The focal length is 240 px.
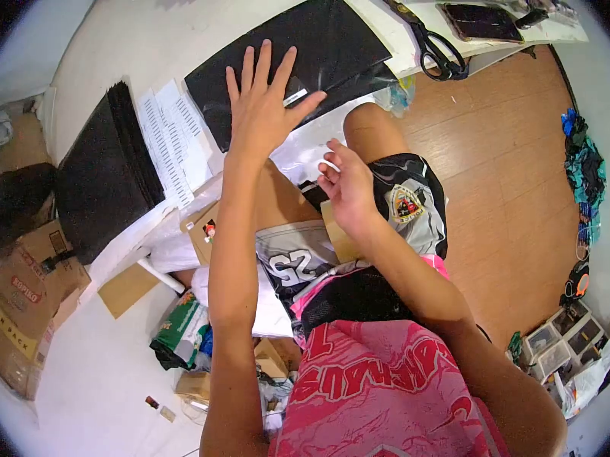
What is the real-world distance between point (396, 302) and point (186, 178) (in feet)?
1.306

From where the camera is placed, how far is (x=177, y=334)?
3.714 ft

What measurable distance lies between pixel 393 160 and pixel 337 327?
0.923 feet

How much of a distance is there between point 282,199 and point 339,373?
320 millimetres

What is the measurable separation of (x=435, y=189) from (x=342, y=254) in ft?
0.727

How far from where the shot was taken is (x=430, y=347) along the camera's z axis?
194mm

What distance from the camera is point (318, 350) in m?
0.270

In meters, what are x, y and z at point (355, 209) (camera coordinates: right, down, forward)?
(0.064, -0.024, 0.289)

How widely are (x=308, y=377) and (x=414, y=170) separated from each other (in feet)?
1.172

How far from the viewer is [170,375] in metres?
1.101

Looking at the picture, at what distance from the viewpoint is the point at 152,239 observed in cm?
126.1

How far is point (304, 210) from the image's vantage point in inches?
18.31

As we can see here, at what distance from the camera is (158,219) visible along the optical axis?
0.403 metres

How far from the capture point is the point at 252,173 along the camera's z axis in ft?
0.918

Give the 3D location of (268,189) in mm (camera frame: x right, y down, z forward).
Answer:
(-70, -74, 440)

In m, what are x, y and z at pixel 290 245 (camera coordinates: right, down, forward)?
(-0.028, 0.032, 0.438)

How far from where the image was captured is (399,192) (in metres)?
0.367
